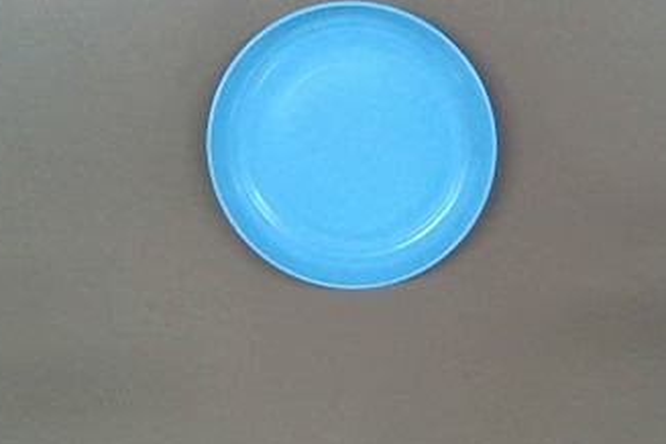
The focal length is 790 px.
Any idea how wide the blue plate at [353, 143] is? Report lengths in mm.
It measures about 202 mm.
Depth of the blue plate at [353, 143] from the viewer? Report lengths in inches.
Somewhere near 22.1 in.
